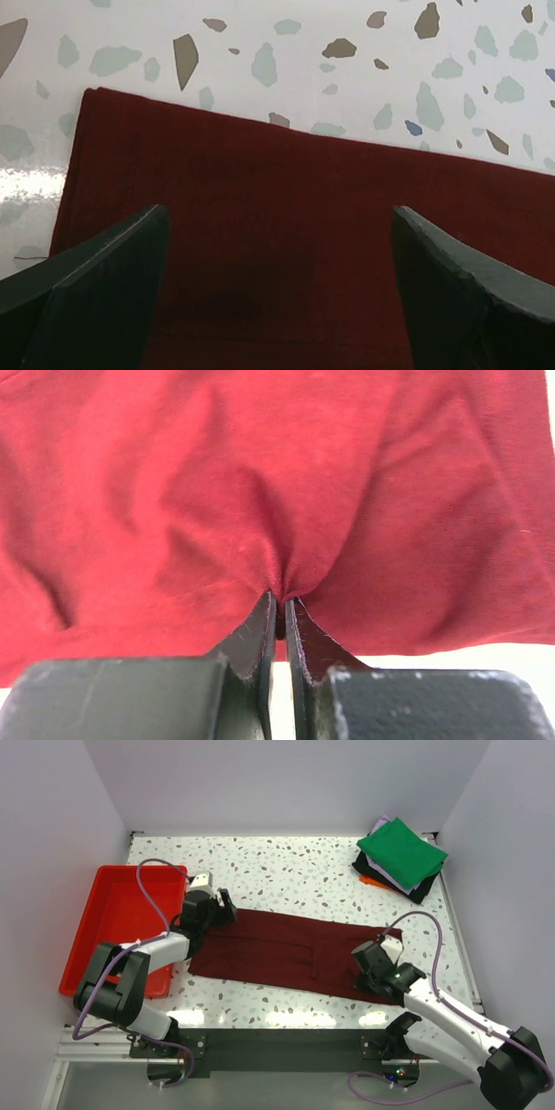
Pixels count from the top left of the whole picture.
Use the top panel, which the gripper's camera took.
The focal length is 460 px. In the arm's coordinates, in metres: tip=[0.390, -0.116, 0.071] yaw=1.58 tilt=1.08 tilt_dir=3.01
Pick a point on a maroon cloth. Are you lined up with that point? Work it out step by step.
Maroon cloth: at (307, 231)
Going straight down, the gripper lands at: (249, 222)
Error right in the image ≈ 0.028 m
Error up in the image ≈ -0.003 m
Image right, in the arm's axes = (cos(yaw), sin(yaw)) = (cos(1.58), sin(1.58)) = (-0.009, 1.000)
Image up, in the arm's axes = (-sin(yaw), cos(yaw)) = (-1.000, -0.009)
Move = error right * image right + error up * image up = 0.028 * (-0.009, 1.000) + (-0.003) * (-1.000, -0.009) = (0.003, 0.028) m
New position = tip + move = (0.390, -0.116) + (0.003, 0.028) = (0.393, -0.088) m
Length of the move = sqrt(0.003^2 + 0.028^2) = 0.028 m
Lined up (within 0.02 m)? 0.028 >= 0.02, so no
